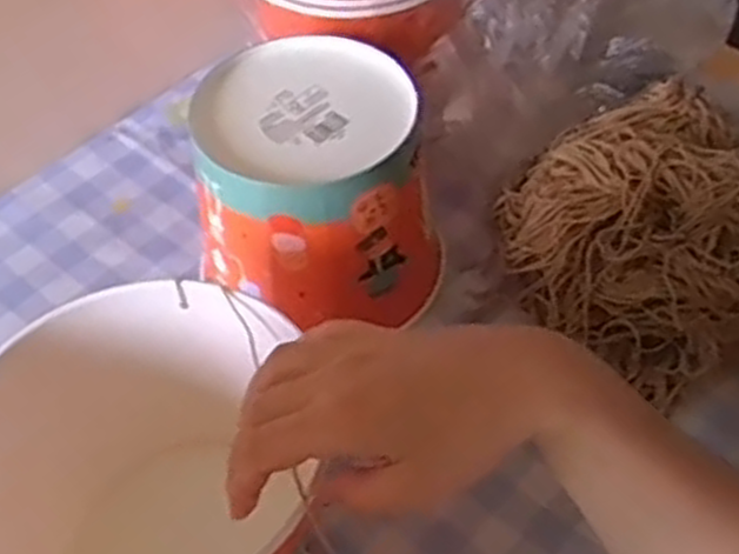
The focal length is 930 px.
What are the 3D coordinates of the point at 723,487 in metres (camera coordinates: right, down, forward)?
(0.148, 0.088, 0.380)

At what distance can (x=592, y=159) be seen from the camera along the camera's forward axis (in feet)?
1.934

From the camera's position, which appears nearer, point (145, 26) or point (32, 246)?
point (32, 246)

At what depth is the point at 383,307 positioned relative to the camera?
57.9 cm

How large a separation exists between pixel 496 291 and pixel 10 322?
1.041 feet

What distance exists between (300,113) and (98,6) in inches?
14.26

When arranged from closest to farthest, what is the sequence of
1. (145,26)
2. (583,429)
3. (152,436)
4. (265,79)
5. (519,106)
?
(583,429)
(152,436)
(265,79)
(519,106)
(145,26)

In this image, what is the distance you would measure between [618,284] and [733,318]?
0.250ft

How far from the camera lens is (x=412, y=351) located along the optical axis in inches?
13.42

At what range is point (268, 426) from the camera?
35.4 cm

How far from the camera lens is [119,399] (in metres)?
0.509

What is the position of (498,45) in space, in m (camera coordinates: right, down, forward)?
(0.084, -0.151, 0.604)

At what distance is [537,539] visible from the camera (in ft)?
1.665

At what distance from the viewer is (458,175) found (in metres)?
0.641

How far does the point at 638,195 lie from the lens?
581 mm

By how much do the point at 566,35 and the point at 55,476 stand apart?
436 millimetres

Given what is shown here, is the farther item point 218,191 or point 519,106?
point 519,106

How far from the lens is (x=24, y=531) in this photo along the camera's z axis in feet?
1.607

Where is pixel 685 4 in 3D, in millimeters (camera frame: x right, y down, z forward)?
(252, -218, 727)

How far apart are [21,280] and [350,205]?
260mm

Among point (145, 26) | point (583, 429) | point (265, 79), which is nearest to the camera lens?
point (583, 429)

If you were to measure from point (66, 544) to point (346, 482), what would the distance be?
211 millimetres

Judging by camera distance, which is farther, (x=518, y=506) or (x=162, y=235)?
(x=162, y=235)
